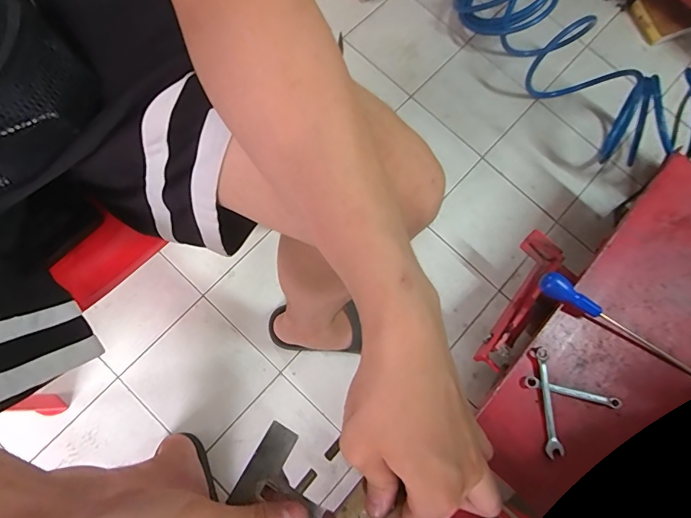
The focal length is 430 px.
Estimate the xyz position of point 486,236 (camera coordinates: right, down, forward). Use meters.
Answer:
(0.275, -0.045, 0.855)

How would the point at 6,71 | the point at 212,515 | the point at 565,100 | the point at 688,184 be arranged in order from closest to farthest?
the point at 212,515 < the point at 6,71 < the point at 688,184 < the point at 565,100

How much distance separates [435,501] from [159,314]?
65.5 centimetres

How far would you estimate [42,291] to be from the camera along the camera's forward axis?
0.354 meters

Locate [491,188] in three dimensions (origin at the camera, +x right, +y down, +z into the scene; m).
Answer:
(0.291, -0.141, 0.876)

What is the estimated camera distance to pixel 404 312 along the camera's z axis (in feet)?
0.729

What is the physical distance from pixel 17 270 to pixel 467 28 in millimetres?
938

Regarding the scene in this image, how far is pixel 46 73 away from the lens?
26.0 cm

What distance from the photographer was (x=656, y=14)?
3.141ft

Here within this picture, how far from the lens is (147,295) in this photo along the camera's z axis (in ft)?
2.493

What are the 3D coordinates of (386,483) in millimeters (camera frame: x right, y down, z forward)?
(23, 132, 252)

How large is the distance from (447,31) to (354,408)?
95.1 centimetres

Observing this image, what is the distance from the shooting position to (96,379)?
70.3cm

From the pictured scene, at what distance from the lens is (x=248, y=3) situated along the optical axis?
0.746 feet

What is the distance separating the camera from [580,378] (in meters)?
0.620

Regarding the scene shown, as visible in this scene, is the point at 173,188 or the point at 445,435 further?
the point at 173,188

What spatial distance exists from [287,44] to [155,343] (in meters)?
0.653

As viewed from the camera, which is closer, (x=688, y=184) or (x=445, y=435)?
(x=445, y=435)

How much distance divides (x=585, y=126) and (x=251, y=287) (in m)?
0.763

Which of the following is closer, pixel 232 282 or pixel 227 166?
pixel 227 166

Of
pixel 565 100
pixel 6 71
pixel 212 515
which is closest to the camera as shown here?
pixel 212 515

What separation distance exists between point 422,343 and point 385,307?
0.089 feet

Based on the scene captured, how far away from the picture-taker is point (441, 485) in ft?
0.736
